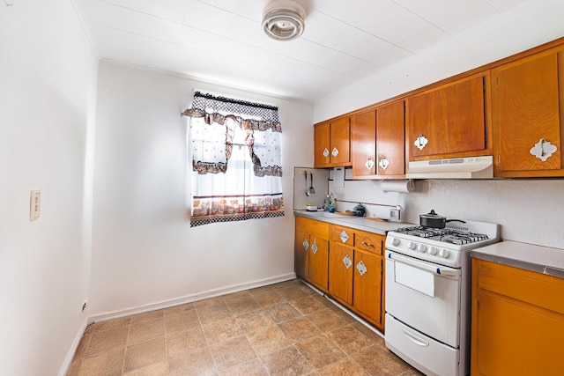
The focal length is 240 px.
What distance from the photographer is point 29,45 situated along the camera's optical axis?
3.55 feet

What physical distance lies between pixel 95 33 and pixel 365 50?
2.23m

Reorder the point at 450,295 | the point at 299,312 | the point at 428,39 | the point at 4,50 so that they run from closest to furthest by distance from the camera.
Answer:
the point at 4,50, the point at 450,295, the point at 428,39, the point at 299,312

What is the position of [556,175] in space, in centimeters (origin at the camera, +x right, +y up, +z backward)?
(161, 7, -142)

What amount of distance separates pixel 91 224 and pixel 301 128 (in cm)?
267

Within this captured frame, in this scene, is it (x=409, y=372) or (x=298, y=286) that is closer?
(x=409, y=372)

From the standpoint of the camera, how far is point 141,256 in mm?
2486

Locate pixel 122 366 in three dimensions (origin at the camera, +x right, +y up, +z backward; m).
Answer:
(-1.16, -1.30, -1.76)

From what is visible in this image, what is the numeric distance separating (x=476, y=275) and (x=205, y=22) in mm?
2520

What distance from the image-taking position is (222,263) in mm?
2898

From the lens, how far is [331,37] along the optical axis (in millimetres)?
1946

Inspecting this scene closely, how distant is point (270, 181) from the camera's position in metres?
3.13

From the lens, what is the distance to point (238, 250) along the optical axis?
2.99 m

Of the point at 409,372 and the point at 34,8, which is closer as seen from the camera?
the point at 34,8

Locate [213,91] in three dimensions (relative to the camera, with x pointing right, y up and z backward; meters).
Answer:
(-0.80, 1.13, -2.83)

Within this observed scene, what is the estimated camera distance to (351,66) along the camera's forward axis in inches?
96.7

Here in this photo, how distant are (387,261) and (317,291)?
4.27 feet

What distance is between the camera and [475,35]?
5.97 ft

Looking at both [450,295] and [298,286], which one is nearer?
[450,295]

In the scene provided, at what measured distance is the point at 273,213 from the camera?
3.14 metres

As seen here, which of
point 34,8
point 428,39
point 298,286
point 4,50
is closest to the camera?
point 4,50

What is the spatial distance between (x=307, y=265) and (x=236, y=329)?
48.9 inches

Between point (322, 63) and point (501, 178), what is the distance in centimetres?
178
